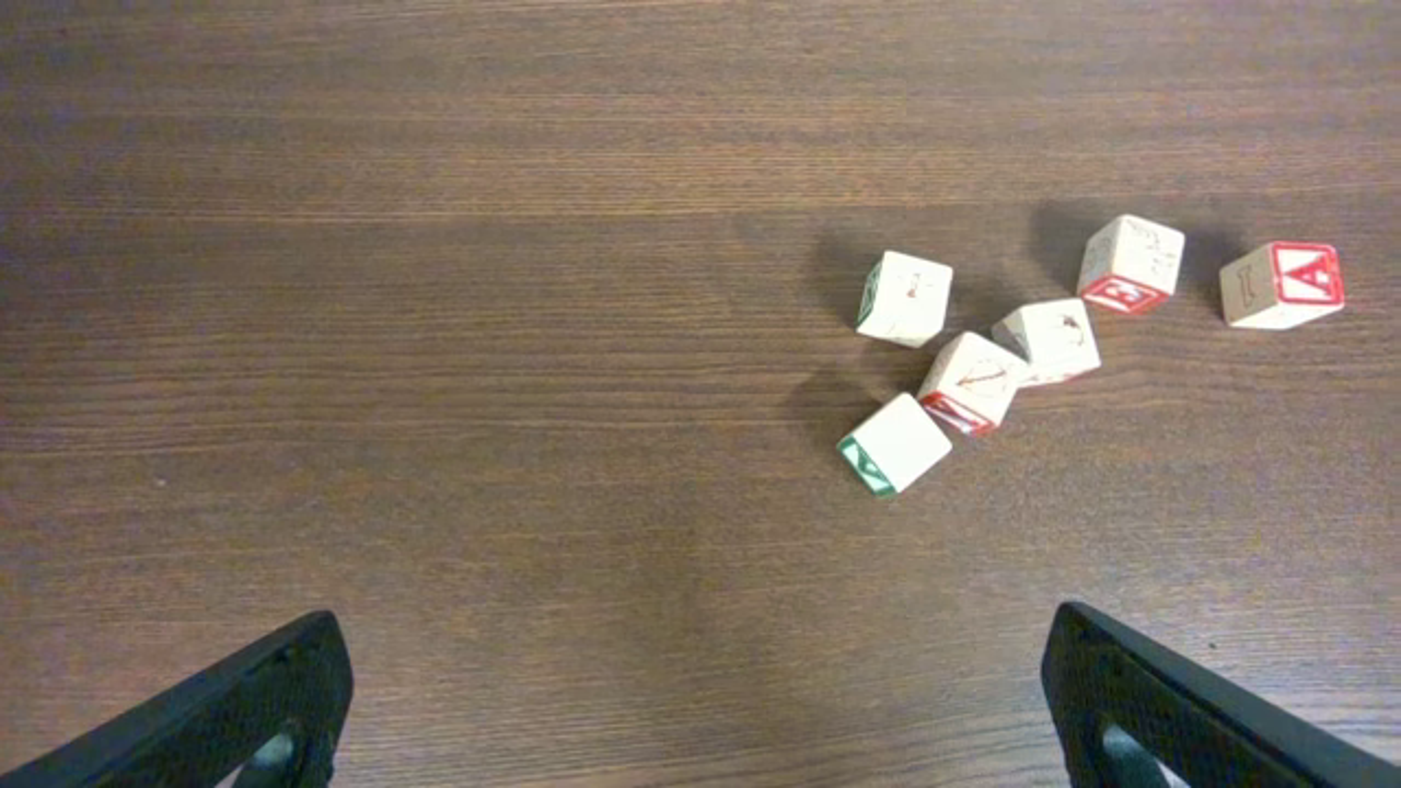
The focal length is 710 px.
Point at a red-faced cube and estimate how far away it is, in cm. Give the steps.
Location: (1130, 263)
Endpoints: (1120, 309), (1142, 220)
Span in pixels = √((1142 − 1120)² + (309 − 220)²) = 92 px
Physical span ≈ 4.1 cm
Depth = focal length × physical span / span in pixels = 710 × 4.1 / 92 = 31.6 cm
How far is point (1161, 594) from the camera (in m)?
0.310
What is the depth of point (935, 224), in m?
0.348
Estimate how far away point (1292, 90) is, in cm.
37.5
